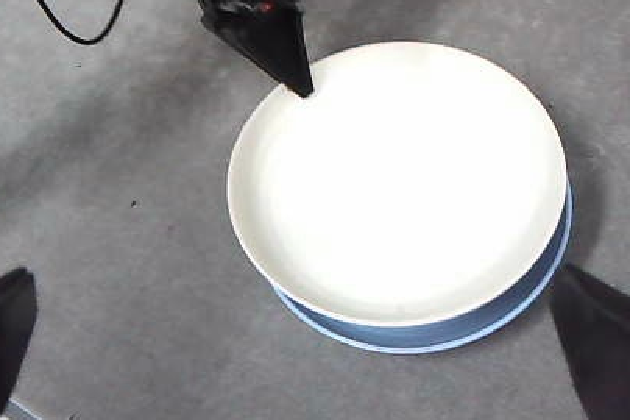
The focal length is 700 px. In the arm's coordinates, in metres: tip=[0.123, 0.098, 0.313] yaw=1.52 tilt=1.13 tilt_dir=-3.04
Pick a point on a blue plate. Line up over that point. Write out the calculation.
Blue plate: at (530, 294)
Where the gripper would land: below the image
Error right in the image ≈ 0.053 m
Error up in the image ≈ 0.131 m
Image right, in the arm's axes = (cos(yaw), sin(yaw)) = (cos(1.52), sin(1.52)) = (0.051, 0.999)
Image up, in the arm's axes = (-sin(yaw), cos(yaw)) = (-0.999, 0.051)
Move = error right × image right + error up × image up = 0.053 × (0.051, 0.999) + 0.131 × (-0.999, 0.051) = (-0.128, 0.060) m
Goal = tip + move = (0.123, 0.098) + (-0.128, 0.060) = (-0.005, 0.158) m
Length of the move = √((-0.128)² + 0.060²) = 0.141 m
Already lined up (within 0.02 m)? 0.141 ≥ 0.02, so no
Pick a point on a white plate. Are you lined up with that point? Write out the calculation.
White plate: at (398, 180)
Where the gripper would land: below the image
Error right in the image ≈ -0.011 m
Error up in the image ≈ 0.218 m
Image right, in the arm's axes = (cos(yaw), sin(yaw)) = (cos(1.52), sin(1.52)) = (0.051, 0.999)
Image up, in the arm's axes = (-sin(yaw), cos(yaw)) = (-0.999, 0.051)
Move = error right × image right + error up × image up = -0.011 × (0.051, 0.999) + 0.218 × (-0.999, 0.051) = (-0.218, 0.000) m
Goal = tip + move = (0.123, 0.098) + (-0.218, 0.000) = (-0.095, 0.098) m
Length of the move = √((-0.218)² + 0.000²) = 0.218 m
Lined up (within 0.02 m)? 0.218 ≥ 0.02, so no
